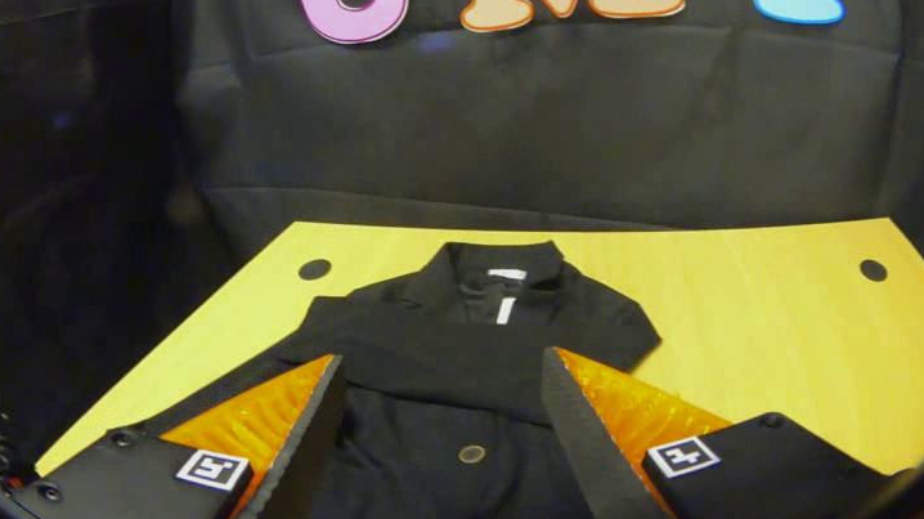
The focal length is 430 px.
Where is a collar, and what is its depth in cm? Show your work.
Pixel: (462, 263)
Edges: (411, 276), (564, 262)
Apparent span = sqrt((564 - 411)**2 + (276 - 262)**2) = 154 px
Physical span ~ 18.9 cm
Depth = focal length * physical span / apparent span = 430 * 18.9 / 154 = 52.8 cm
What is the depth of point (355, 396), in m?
0.357
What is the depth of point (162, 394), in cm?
36.0
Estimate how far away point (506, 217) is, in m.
0.776
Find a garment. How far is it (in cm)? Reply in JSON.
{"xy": [427, 446], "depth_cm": 29.2}
